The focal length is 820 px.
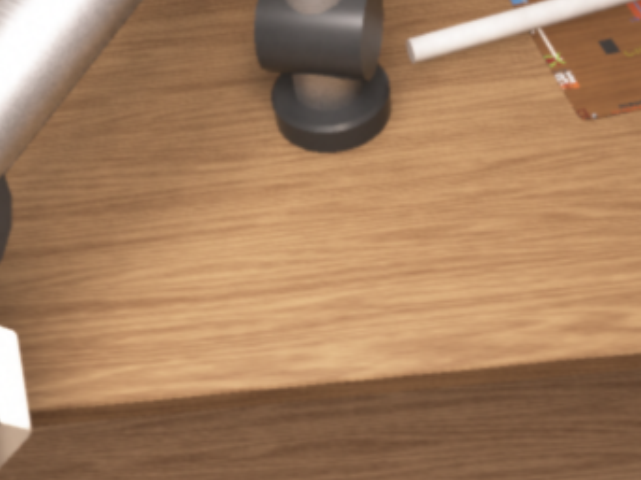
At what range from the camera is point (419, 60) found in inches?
31.37

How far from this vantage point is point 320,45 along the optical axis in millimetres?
663

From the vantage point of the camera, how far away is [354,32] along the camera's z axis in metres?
0.650

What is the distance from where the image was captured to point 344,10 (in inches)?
25.63

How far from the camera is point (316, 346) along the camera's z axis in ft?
2.075
